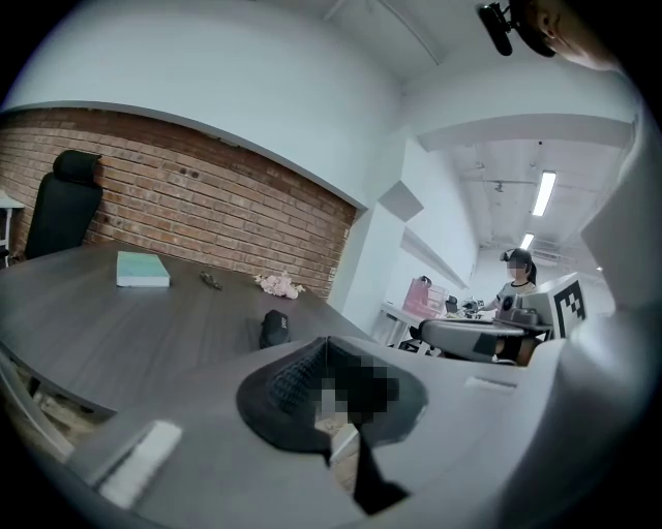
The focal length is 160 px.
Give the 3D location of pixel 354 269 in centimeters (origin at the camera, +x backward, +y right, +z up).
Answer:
(-105.4, 18.6, -5.1)

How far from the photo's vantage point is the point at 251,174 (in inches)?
29.61

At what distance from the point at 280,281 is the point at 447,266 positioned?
2786 mm

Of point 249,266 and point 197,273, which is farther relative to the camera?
point 249,266

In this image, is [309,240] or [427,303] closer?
[309,240]

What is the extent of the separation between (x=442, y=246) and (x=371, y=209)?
1641mm

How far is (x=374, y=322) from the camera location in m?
1.287

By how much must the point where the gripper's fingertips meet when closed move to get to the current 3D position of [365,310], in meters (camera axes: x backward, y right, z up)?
(-1.068, 0.296, -0.332)

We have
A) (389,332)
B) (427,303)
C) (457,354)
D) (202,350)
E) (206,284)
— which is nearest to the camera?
(457,354)

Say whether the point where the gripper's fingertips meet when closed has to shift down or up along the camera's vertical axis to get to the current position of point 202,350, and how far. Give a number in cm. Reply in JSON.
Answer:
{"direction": "down", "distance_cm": 12.0}

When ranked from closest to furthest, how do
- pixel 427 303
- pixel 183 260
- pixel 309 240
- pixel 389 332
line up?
pixel 183 260, pixel 309 240, pixel 427 303, pixel 389 332

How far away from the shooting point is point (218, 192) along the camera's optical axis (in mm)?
683

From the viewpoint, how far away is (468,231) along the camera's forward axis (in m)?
2.861

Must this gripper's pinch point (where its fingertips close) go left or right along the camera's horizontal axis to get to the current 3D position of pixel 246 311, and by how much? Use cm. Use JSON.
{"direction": "left", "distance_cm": 26.4}

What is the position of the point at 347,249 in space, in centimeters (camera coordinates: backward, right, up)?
(-115.5, 14.9, 9.2)

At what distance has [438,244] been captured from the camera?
1859 millimetres

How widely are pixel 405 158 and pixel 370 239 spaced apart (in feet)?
2.080

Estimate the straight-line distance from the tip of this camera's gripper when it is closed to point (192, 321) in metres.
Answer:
0.388

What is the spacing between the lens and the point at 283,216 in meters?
0.903

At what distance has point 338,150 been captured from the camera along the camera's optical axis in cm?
86.4

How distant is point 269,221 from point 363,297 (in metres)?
0.830

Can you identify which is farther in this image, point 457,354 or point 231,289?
point 231,289

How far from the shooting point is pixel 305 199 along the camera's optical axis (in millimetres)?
956

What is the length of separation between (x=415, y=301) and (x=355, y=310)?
0.577 meters

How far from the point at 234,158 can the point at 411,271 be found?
210.3cm

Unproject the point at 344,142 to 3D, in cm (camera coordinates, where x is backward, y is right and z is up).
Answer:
(-87.3, 11.7, 78.8)

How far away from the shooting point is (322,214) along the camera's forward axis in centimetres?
103.9
